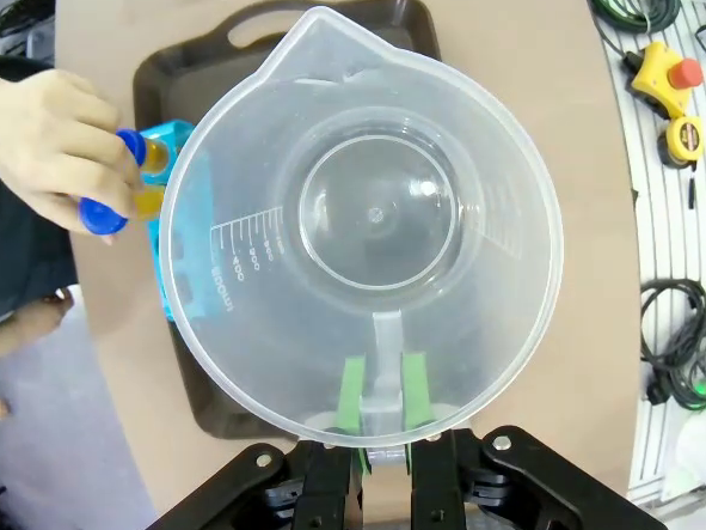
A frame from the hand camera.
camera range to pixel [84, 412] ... 1.527 metres
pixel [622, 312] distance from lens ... 0.386 metres
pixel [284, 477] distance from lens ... 0.101 metres
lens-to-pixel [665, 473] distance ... 0.532 metres
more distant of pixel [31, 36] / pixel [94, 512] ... Pixel [94, 512]
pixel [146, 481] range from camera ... 0.459 metres
